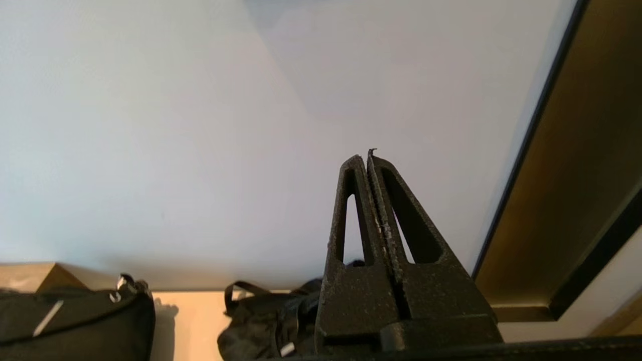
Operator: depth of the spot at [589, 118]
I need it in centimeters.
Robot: 48.8
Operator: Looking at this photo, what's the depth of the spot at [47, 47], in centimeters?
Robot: 45.0
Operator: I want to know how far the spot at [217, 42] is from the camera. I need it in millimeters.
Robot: 438
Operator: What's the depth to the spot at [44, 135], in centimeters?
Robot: 55.7
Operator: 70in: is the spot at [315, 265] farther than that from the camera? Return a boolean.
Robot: False
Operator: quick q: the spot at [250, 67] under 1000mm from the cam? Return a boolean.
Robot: True
